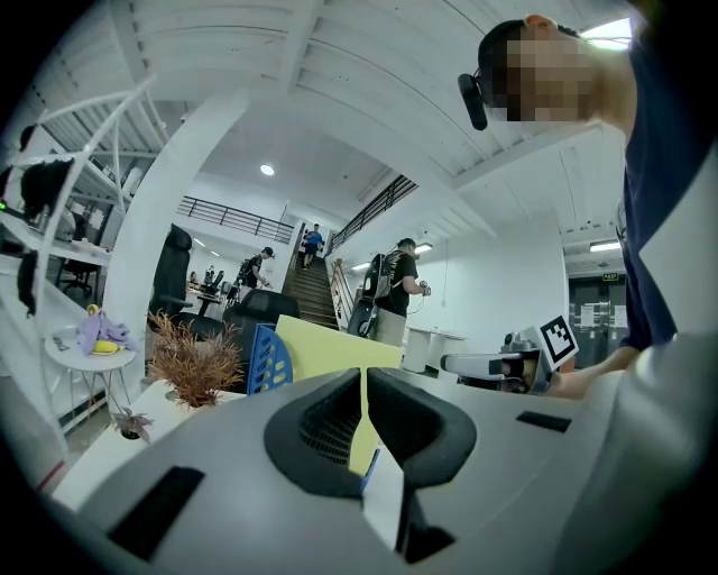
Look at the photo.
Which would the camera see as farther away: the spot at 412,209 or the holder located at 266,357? spot at 412,209
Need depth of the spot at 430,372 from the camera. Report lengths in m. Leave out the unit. 2.54
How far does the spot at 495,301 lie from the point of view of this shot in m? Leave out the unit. 2.07
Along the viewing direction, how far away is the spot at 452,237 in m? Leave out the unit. 2.97
